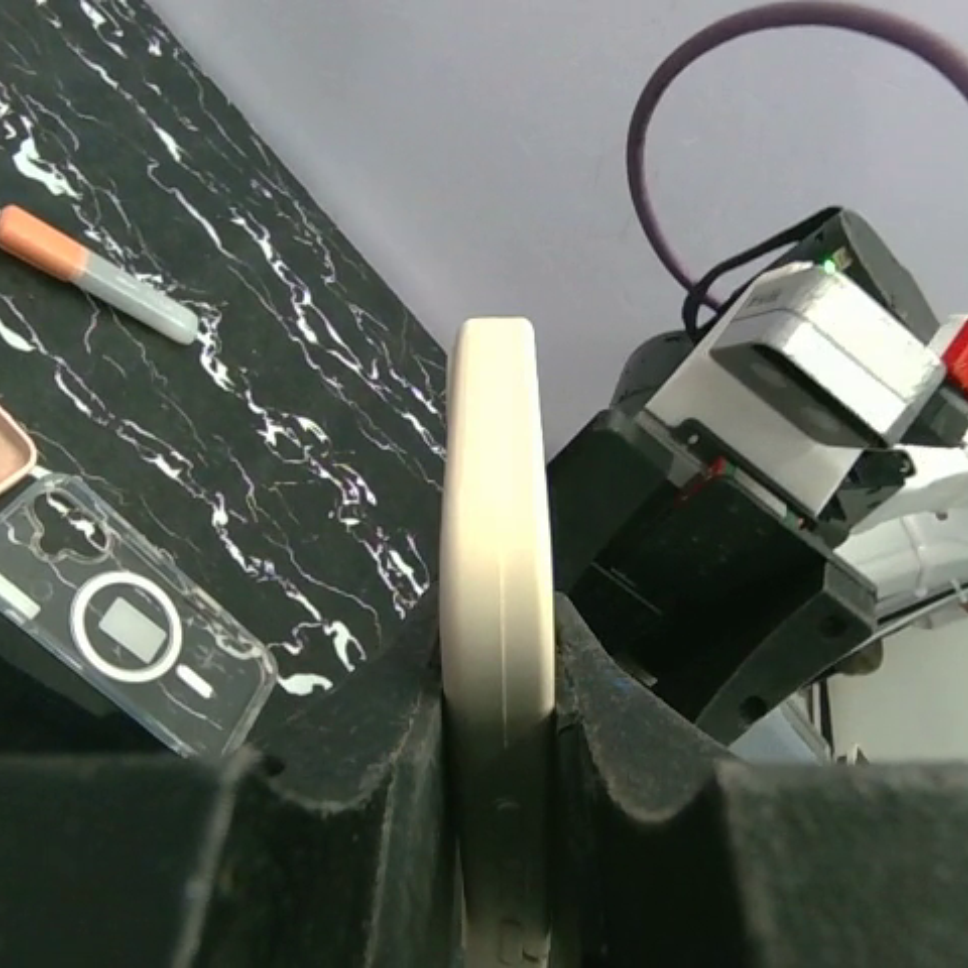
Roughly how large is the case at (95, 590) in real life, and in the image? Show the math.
Actual span ≈ 15.3 cm
Edge pixels: (1, 512), (252, 721)
Span in pixels = √((252 - 1)² + (721 - 512)²) = 327 px
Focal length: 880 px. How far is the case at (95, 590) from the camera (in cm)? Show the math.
Distance = focal length · actual span / span in pixels = 880 · 15.3 / 327 = 41.2 cm
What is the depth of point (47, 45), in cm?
56.2
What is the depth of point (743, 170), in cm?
69.1
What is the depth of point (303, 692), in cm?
47.6
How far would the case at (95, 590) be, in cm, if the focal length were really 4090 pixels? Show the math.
Distance = focal length · actual span / span in pixels = 4090 · 15.3 / 327 = 191.4 cm
